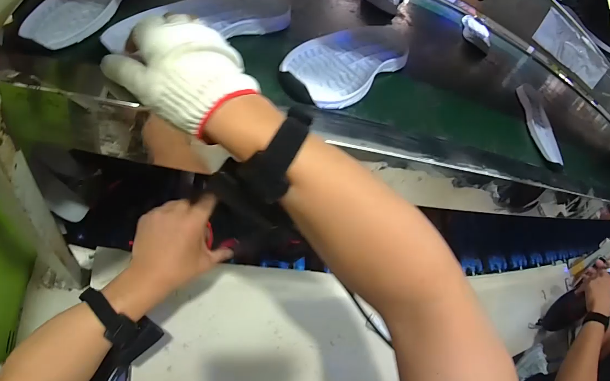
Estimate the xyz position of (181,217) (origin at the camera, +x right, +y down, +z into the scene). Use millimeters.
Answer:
(-139, 34, 367)

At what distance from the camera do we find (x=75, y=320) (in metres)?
0.267

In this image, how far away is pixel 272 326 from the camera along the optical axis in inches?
20.71

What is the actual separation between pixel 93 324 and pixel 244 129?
9.93 inches

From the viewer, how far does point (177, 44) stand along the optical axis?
0.224m

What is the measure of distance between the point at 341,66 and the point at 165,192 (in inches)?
14.05

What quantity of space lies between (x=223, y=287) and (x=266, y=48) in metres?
0.367

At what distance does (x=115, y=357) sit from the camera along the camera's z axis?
316mm

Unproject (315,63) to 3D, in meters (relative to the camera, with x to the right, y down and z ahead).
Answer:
(0.017, -0.157, 0.401)

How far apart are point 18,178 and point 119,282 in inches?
7.03

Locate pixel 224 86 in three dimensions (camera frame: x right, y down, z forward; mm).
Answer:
(-59, -77, 235)

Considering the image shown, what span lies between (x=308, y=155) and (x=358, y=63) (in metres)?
0.258

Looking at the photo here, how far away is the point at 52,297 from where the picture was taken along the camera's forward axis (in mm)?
395

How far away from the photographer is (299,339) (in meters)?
0.530

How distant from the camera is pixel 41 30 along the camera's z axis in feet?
0.852

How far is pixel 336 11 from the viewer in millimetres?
533

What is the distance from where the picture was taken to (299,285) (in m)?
0.572
